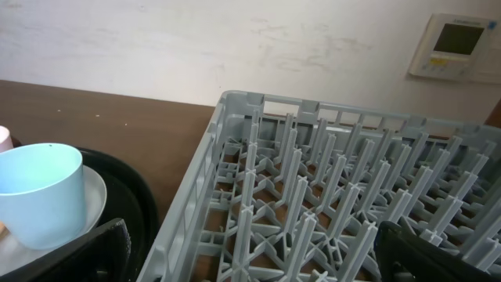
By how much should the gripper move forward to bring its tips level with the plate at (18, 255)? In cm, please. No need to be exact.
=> Around 10 cm forward.
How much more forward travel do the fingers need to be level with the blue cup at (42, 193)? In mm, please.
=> 96 mm.
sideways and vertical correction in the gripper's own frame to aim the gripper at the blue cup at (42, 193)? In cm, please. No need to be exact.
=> Shift 17 cm to the left and 5 cm down.
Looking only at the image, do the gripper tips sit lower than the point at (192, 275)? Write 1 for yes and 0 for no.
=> 0.
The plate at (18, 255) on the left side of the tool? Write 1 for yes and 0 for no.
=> 1
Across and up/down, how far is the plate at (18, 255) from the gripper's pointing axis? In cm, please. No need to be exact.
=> The sideways and vertical offset from the gripper's axis to the plate at (18, 255) is 22 cm to the left and 13 cm down.
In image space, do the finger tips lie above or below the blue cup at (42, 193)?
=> In the image, the finger tips are below the blue cup at (42, 193).
